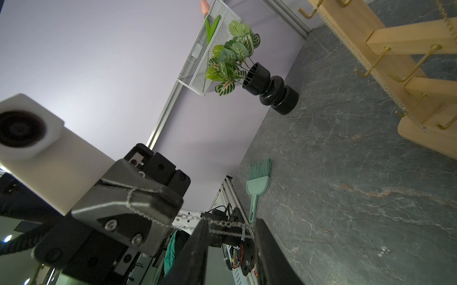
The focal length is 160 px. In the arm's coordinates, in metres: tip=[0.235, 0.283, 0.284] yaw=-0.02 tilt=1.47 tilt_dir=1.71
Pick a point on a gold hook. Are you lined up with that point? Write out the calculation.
Gold hook: pixel (388, 49)
Spot straight below the gripper: (230, 229)
Gap right in the picture: about 0.143 m
Gap up in the picture: about 0.140 m
Picture right, in the arm's axes = (cos(yaw), sin(yaw)) = (cos(-0.02), sin(-0.02)) = (1.000, -0.020)
Picture up, in the arm's axes = (-sin(yaw), cos(yaw)) = (0.020, 1.000)
Move = gap right * picture right + gap up * picture up = 0.143 * (1.000, -0.020) + 0.140 * (0.020, 1.000) = (0.146, 0.137) m
New position = tip + move = (0.235, 0.283) + (0.146, 0.137) = (0.381, 0.420) m
Length of the move = sqrt(0.146^2 + 0.137^2) = 0.200 m
Lined up (within 0.02 m)? 0.200 >= 0.02, so no
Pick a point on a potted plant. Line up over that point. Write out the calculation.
Potted plant: pixel (229, 69)
Spot straight below the gripper: (230, 229)
Gap right in the picture: about -0.031 m
Gap up in the picture: about 0.433 m
Picture right, in the arm's axes = (cos(yaw), sin(yaw)) = (cos(-0.02), sin(-0.02)) = (1.000, -0.020)
Picture up, in the arm's axes = (-sin(yaw), cos(yaw)) = (0.020, 1.000)
Move = gap right * picture right + gap up * picture up = -0.031 * (1.000, -0.020) + 0.433 * (0.020, 1.000) = (-0.022, 0.434) m
New position = tip + move = (0.235, 0.283) + (-0.022, 0.434) = (0.213, 0.717) m
Length of the move = sqrt((-0.022)^2 + 0.434^2) = 0.435 m
Lined up before moving (within 0.02 m)? 0.435 >= 0.02, so no
